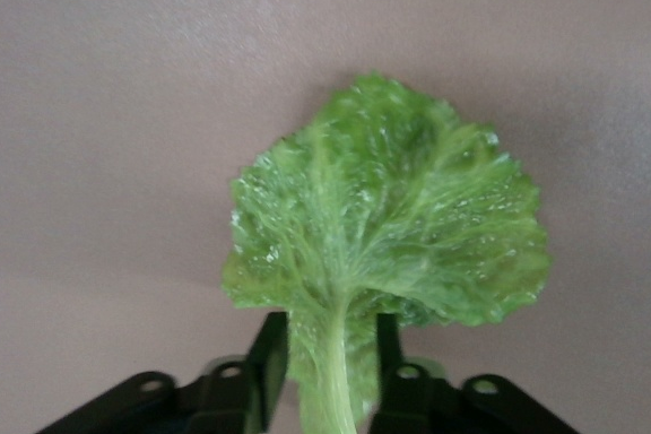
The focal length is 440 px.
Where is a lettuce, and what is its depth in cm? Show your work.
Location: (387, 218)
Endpoints: (276, 145), (431, 322)
Span in the image = sqrt((431 - 276)^2 + (322 - 145)^2) = 235 px
Actual span ≈ 10.2 cm
Depth = focal length * actual span / span in the image = 440 * 10.2 / 235 = 19.1 cm
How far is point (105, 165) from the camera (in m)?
0.190
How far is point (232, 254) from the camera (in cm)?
19.4
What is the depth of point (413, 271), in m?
0.170
